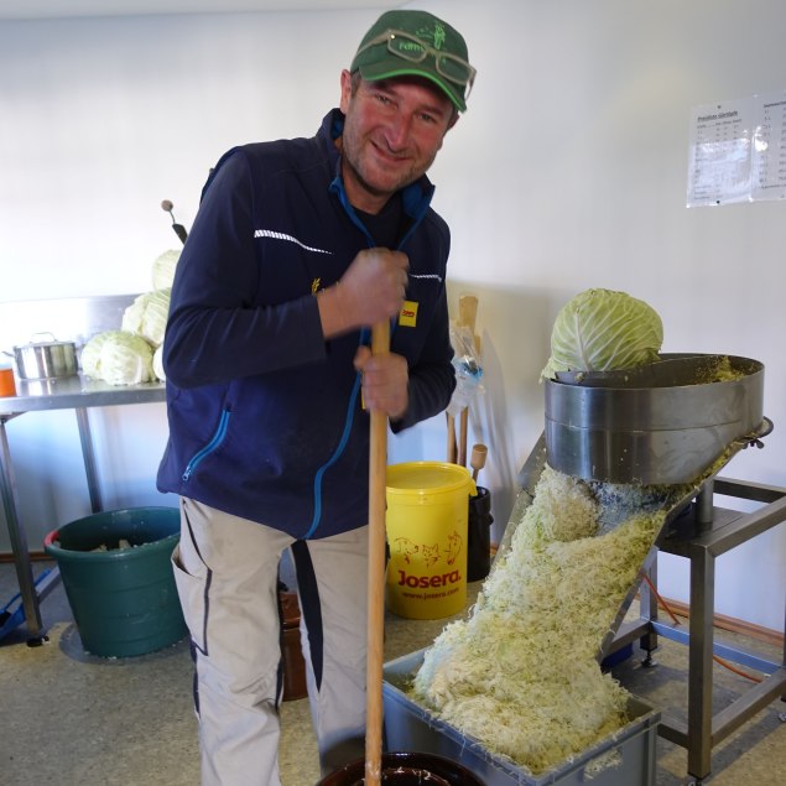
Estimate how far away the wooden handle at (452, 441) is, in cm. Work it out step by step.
Opposite edges: (451, 415), (451, 463)
Physical size ~ 22.8 cm
Size in the image = 463 - 415 = 48 px
Focal length ~ 720 px
Depth = focal length * physical size / size in the image = 720 * 22.8 / 48 = 342.0 cm
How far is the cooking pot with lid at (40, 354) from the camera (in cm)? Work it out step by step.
Opposite edges: (4, 354), (76, 349)
Physical size ~ 31.0 cm
Size in the image = sqrt((76 - 4)**2 + (354 - 349)**2) = 72 px
Depth = focal length * physical size / size in the image = 720 * 31.0 / 72 = 310.0 cm
